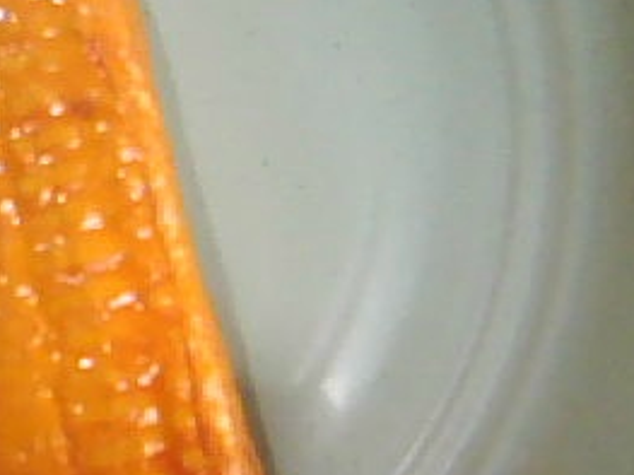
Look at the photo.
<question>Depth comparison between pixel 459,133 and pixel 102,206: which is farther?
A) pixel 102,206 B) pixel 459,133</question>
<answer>B</answer>
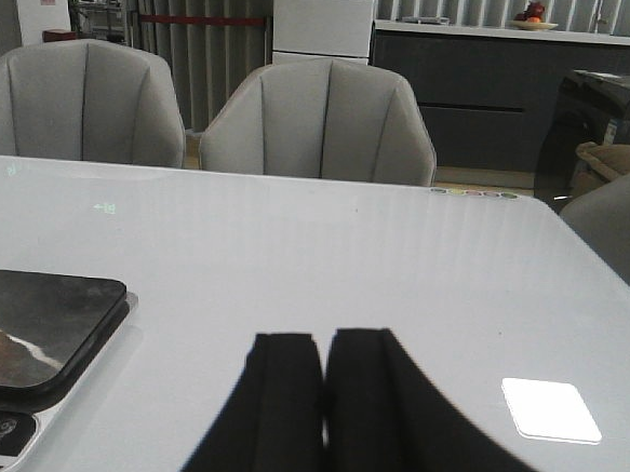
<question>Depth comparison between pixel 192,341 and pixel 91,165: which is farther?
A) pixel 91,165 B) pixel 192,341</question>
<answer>A</answer>
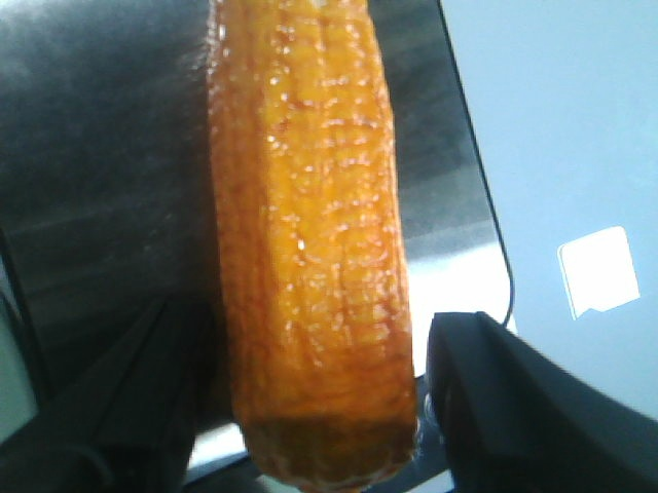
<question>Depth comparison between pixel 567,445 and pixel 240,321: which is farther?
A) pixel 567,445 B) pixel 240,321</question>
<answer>B</answer>
